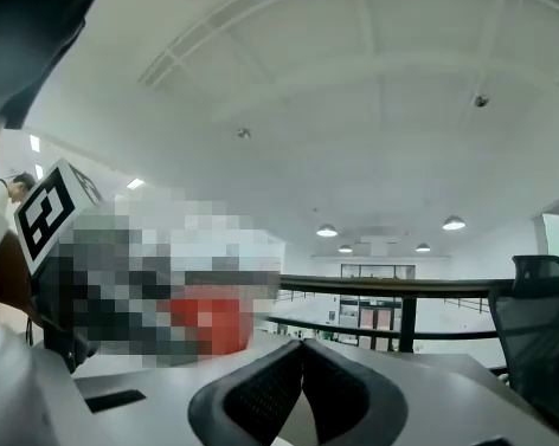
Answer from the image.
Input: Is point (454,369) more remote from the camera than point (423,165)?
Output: no
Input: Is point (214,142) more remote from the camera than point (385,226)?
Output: no
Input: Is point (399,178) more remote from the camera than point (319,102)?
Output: yes
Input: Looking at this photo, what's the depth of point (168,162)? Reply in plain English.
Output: 3.24 m, roughly.
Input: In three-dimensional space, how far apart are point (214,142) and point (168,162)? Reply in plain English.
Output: Roughly 0.98 m in a straight line.
